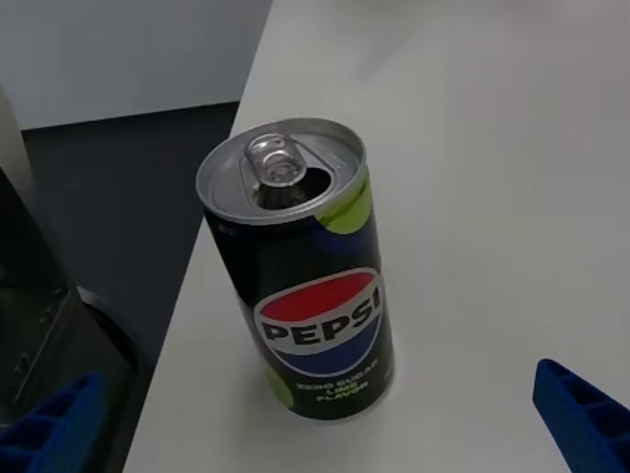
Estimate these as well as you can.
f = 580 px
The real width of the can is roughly 0.05 meters.
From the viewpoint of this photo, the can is 0.17 meters away.
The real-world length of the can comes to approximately 0.11 meters.
